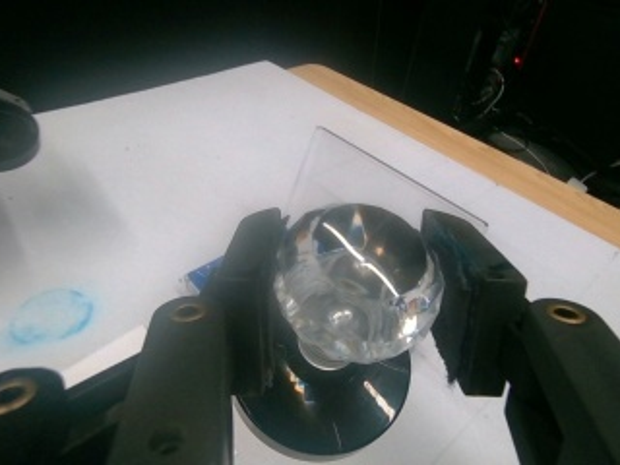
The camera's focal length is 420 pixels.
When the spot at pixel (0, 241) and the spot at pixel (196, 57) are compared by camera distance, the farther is the spot at pixel (196, 57).
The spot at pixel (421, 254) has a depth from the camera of 9 cm.
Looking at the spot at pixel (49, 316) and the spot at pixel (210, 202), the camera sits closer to the spot at pixel (49, 316).
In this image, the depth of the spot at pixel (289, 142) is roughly 46 cm.
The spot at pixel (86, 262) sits 31 cm from the camera.
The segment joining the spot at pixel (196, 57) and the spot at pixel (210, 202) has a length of 63 cm.
